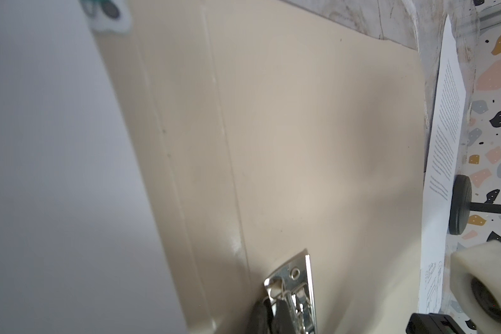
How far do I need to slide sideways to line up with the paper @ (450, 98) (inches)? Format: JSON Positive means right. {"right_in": 10.6}
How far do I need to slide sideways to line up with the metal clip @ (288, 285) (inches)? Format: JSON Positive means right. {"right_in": 0.3}
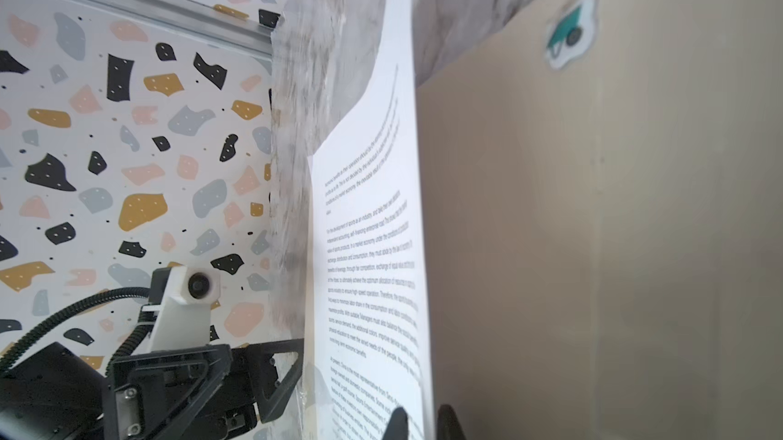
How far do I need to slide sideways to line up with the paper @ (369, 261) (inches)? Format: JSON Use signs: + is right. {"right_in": -0.9}
